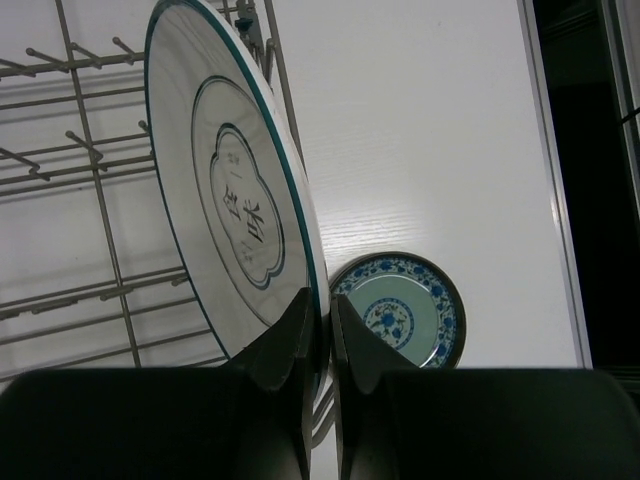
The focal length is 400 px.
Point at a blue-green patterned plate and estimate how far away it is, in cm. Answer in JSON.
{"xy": [405, 299], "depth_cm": 39.8}
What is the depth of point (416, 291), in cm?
39.9
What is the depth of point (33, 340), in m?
0.339
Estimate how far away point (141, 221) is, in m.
0.360
